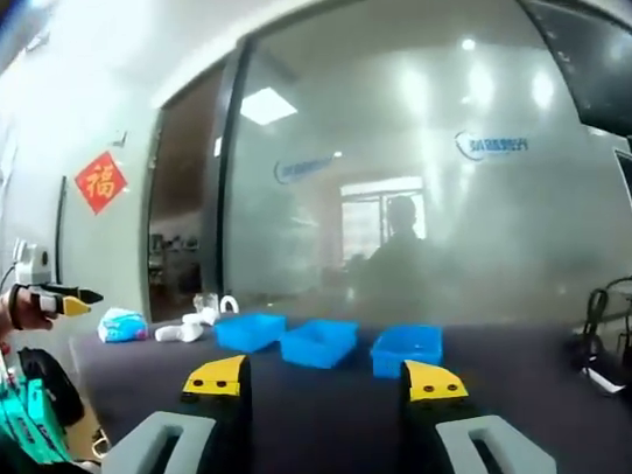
distance from pixel 343,388 to pixel 146,169? (Unit: centimeters)
193.7
the depth at pixel 386,294? (Unit: centimeters)
70.3
Can you tell me which is farther away, pixel 316,253 or pixel 468,347?
pixel 316,253
Which one is more in the foreground, pixel 233,245 or pixel 373,294?
pixel 373,294
Compare the depth of pixel 146,169 and pixel 343,388. Which is farther?
pixel 146,169
how far between pixel 233,245 and pixel 386,294
(Unit: centimeters)
65.3
